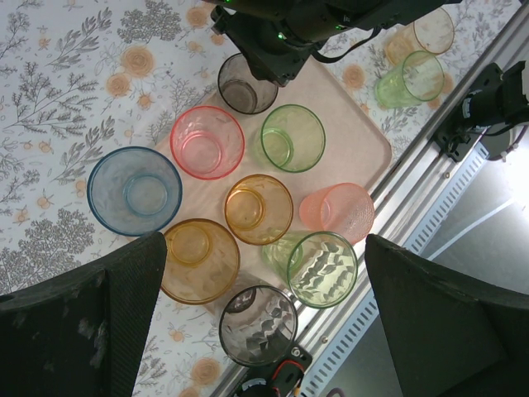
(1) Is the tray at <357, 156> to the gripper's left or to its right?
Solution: Right
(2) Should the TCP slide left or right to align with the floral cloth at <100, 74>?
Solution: Left
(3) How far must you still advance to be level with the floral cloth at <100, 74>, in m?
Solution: 0.309 m
